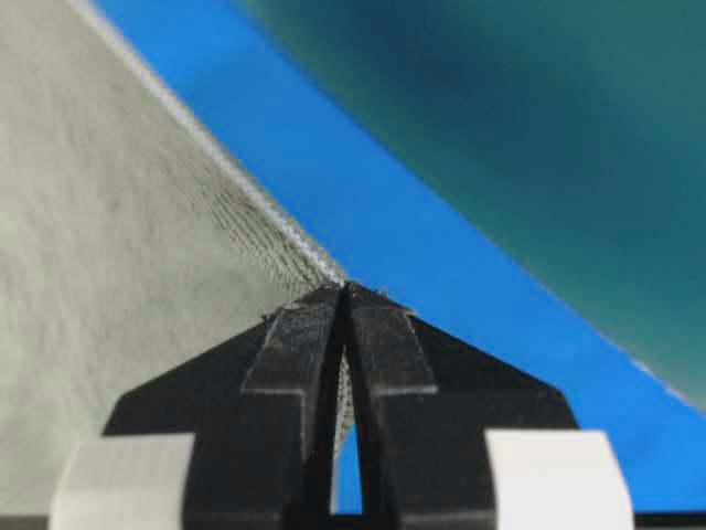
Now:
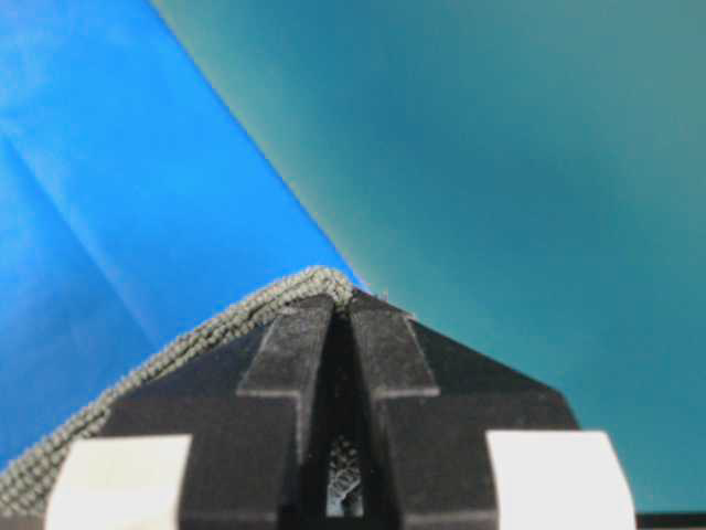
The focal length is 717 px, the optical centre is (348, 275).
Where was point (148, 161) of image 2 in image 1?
[249, 97]
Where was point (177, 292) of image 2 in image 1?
[288, 188]
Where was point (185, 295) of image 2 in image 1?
[295, 189]
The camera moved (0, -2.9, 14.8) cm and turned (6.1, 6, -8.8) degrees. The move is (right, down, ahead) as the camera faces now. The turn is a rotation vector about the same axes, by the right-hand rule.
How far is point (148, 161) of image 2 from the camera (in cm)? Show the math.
Same point in image 1: (249, 97)
Lens distortion: small
Without the rotation = (249, 97) rotated by (-6.1, -6, 8.8) degrees = (197, 155)
Shift in x = 197 − 148 = 49 px
Pixels from centre = 197 − 348 = -151 px
Depth = (focal length × move right − pixels from centre × move ahead) ÷ shift = (717 × 0 − (-151) × 14.8) ÷ 49 = (0 − (-2234.8)) ÷ 49 = 2234.8 ÷ 49 = 45.6 cm
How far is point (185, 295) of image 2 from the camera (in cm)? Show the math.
Same point in image 1: (295, 189)
Lens distortion: small
Without the rotation = (295, 189) rotated by (-6.1, -6, 8.8) degrees = (228, 252)
Shift in x = 228 − 185 = 43 px
Pixels from centre = 228 − 348 = -120 px
Depth = (focal length × move right − pixels from centre × move ahead) ÷ shift = (717 × 0 − (-120) × 14.8) ÷ 43 = (0 − (-1776)) ÷ 43 = 1776 ÷ 43 = 41.3 cm
